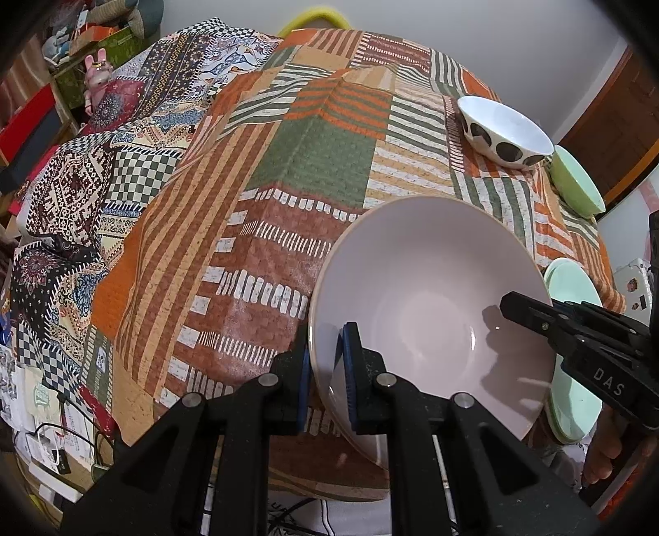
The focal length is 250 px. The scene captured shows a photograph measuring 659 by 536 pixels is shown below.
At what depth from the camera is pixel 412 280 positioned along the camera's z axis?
157 mm

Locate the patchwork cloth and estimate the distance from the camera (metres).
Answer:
[288,172], 0.191 metres

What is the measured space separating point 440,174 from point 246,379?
0.808ft

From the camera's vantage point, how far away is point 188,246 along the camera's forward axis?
18.8cm

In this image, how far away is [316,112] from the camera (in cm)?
22.5

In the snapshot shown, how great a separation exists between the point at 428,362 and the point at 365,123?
0.780 ft

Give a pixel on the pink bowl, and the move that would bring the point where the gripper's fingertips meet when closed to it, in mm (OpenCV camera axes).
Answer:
(428, 296), offset (66, -14, 29)

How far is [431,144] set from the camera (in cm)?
24.9

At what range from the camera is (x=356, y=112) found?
0.246 meters

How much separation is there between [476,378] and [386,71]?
0.503 m

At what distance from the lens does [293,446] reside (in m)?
0.118

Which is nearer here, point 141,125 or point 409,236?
point 409,236

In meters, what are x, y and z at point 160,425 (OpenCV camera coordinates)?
(-0.048, 0.045, 0.049)

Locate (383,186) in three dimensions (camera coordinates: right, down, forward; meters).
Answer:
(0.045, -0.068, 0.205)

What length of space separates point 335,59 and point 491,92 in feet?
1.716

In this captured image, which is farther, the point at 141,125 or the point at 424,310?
the point at 141,125

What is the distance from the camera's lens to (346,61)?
443 mm

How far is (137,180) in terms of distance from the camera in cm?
30.9

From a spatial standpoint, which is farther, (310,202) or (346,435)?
(310,202)
